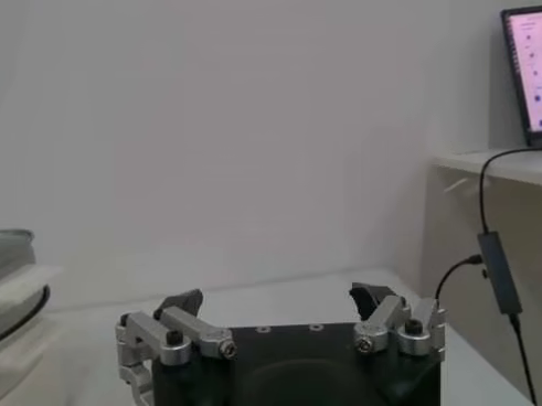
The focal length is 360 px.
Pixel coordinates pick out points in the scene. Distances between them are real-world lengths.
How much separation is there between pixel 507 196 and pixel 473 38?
33.1 centimetres

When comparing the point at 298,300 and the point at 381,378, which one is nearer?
the point at 381,378

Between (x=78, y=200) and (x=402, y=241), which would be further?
(x=402, y=241)

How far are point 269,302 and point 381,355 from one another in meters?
0.570

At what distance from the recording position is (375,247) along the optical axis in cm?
82.5

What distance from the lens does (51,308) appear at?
29.20 inches

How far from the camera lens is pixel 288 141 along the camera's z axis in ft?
2.445

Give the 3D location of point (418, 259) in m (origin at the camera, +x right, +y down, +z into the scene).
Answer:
(0.341, 0.132, 0.848)

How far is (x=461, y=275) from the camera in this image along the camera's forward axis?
0.828 metres

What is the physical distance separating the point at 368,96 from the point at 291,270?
0.401 metres

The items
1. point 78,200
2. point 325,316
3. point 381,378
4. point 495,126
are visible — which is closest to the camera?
point 381,378

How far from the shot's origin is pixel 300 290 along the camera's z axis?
73.9 cm

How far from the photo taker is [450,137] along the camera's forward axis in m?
0.796

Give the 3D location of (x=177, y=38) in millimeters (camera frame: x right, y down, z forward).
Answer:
(-175, -306, 671)

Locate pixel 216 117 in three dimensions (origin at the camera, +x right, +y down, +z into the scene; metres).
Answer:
(-0.107, -0.167, 0.713)

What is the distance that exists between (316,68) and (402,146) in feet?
0.806

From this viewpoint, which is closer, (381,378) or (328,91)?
(381,378)

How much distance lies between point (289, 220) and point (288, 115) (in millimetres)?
217

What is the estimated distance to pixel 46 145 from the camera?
2.209 ft

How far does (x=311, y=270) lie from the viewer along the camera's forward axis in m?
0.813

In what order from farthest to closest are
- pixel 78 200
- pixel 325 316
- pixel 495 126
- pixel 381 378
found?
pixel 495 126
pixel 78 200
pixel 325 316
pixel 381 378

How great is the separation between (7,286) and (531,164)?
73.2cm

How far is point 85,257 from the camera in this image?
0.731 meters
